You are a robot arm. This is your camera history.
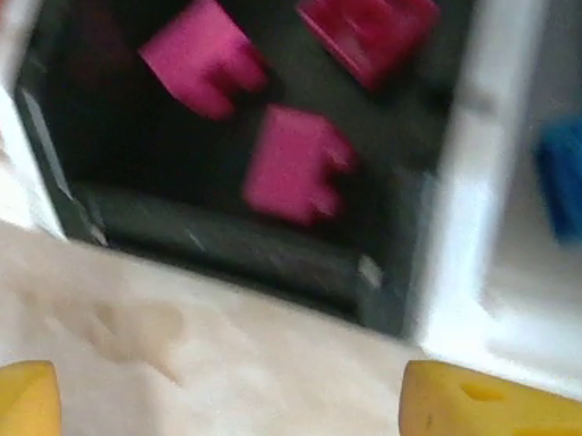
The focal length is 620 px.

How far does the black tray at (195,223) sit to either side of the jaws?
Left: 0.9 centimetres.
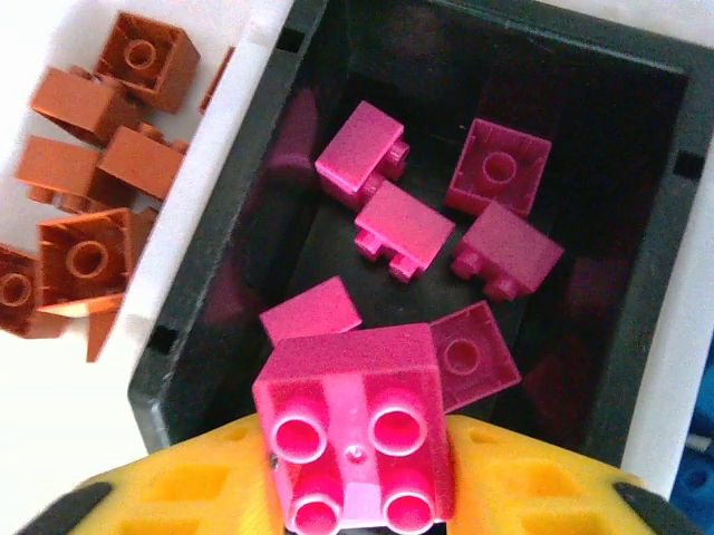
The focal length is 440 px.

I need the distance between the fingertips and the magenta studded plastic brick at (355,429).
1.8 centimetres.
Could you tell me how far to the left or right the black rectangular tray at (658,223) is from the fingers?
Right: 7.6 centimetres.
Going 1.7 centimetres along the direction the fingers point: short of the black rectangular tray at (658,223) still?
Yes.
